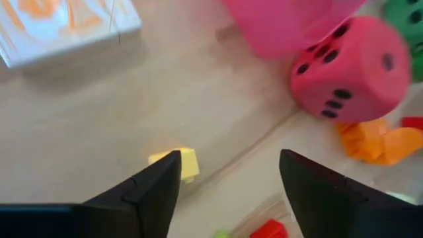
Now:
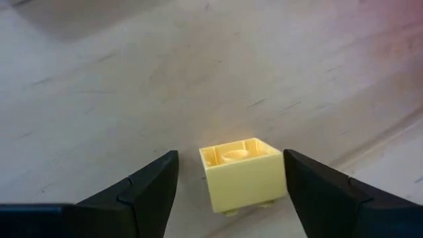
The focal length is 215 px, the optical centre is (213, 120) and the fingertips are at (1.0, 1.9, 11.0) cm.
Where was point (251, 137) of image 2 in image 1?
[181, 146]
